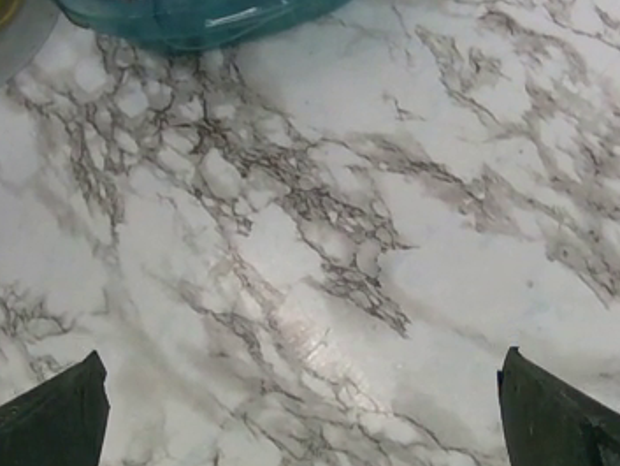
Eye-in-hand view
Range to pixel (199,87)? 50.2 cm
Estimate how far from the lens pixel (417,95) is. 47.4 cm
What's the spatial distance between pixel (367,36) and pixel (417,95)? 6.0 cm
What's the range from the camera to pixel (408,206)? 44.5 cm
